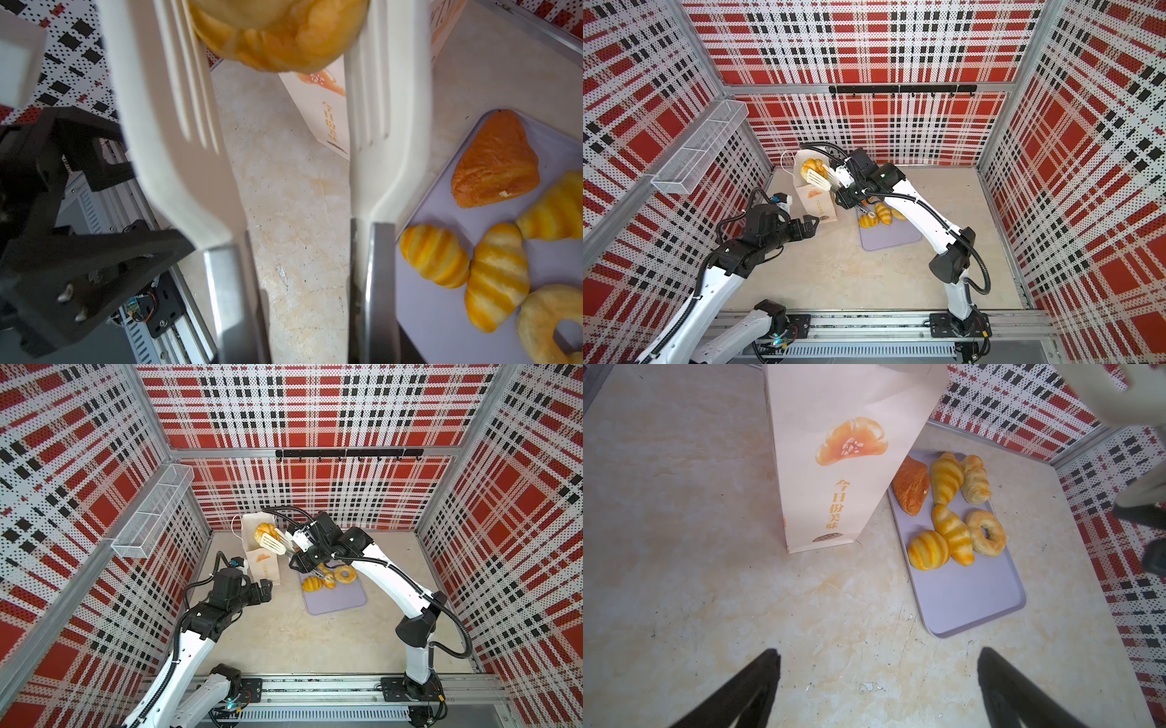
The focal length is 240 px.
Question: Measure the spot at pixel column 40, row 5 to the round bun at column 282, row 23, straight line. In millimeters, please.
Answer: 524 mm

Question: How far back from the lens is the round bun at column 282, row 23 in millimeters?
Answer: 66 mm

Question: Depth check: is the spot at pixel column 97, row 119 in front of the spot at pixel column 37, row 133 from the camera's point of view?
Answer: No

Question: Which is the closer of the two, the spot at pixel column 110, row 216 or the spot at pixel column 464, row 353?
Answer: The spot at pixel column 464, row 353

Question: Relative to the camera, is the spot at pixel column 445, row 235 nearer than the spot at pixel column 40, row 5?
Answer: Yes

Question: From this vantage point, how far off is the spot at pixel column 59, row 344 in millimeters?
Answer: 136 mm

